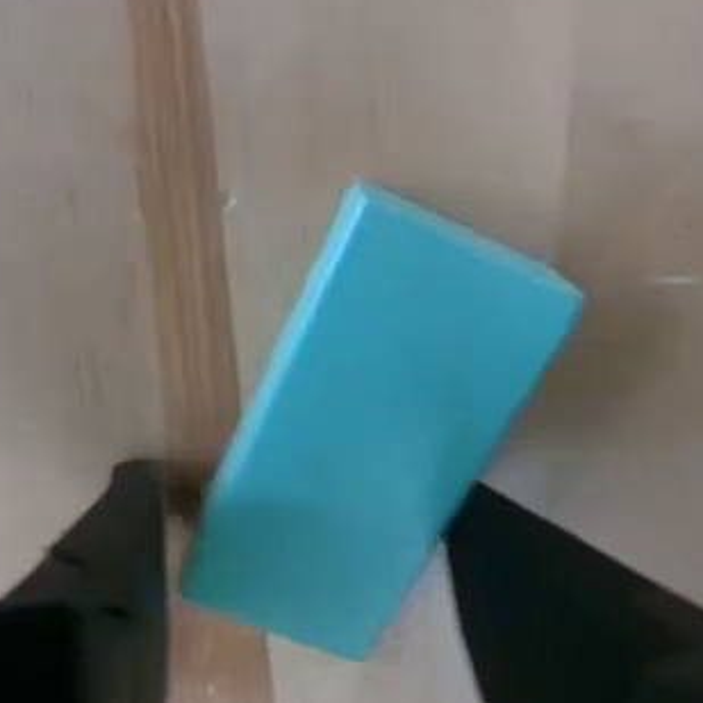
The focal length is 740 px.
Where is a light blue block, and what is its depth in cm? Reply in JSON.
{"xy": [431, 324], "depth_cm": 8.3}
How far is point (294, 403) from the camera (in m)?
0.09
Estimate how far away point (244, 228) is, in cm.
9.2
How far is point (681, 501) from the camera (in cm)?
10.6
